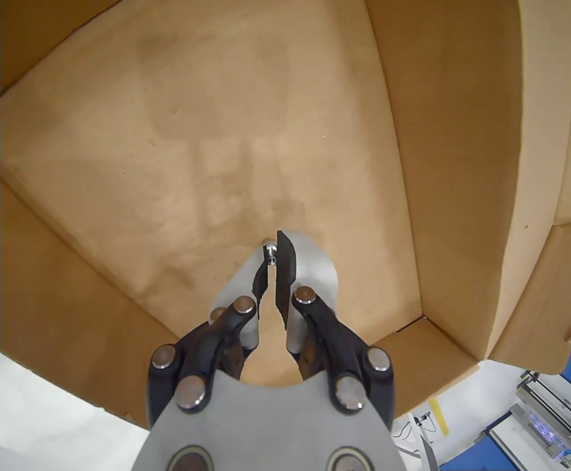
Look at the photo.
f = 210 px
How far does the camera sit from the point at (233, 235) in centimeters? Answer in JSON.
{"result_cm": 14.7}
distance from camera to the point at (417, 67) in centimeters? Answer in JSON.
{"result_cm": 9.8}
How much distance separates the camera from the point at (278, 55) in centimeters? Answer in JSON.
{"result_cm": 10.4}
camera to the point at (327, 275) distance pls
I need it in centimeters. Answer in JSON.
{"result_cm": 10.0}
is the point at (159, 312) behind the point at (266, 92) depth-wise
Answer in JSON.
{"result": true}
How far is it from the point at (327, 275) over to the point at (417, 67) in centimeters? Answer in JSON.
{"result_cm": 11.3}
